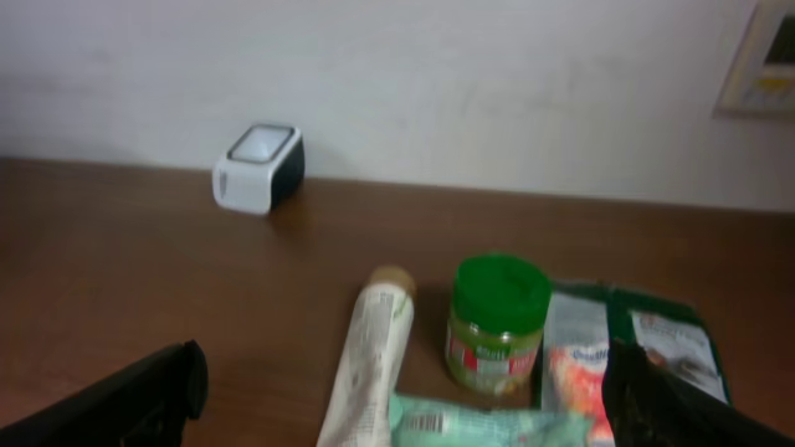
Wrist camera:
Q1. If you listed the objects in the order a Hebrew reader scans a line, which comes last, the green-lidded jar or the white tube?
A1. The white tube.

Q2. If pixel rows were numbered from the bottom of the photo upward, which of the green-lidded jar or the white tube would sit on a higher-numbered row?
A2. The green-lidded jar.

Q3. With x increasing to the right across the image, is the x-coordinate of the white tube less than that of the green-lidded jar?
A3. Yes.

